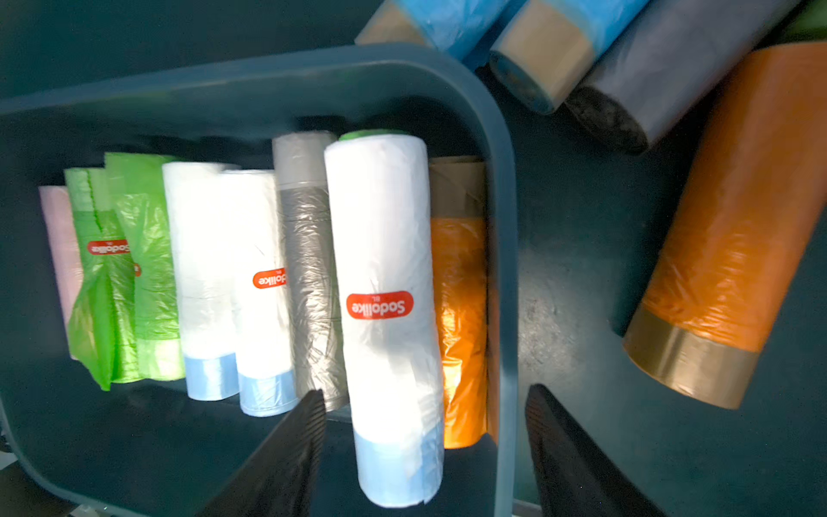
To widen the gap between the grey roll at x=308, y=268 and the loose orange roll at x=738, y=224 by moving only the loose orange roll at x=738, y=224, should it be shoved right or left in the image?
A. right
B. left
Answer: A
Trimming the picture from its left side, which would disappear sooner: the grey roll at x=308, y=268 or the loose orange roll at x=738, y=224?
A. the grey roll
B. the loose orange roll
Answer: A
